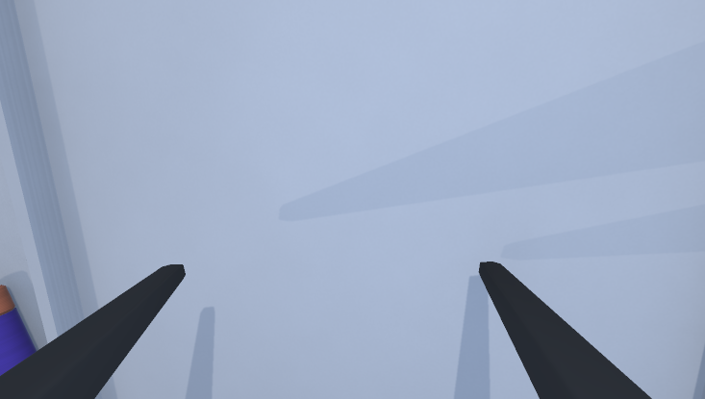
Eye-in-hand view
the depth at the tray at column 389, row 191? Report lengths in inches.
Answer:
It's about 4.0 in away.
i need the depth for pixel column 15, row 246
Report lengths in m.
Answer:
Roughly 0.147 m from the viewpoint.
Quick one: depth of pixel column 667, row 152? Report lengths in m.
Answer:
Depth: 0.082 m.
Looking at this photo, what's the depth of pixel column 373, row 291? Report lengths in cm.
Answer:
10.8 cm from the camera.
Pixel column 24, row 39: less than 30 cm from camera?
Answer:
Yes
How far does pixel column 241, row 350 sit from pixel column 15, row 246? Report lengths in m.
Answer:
Close to 0.110 m.
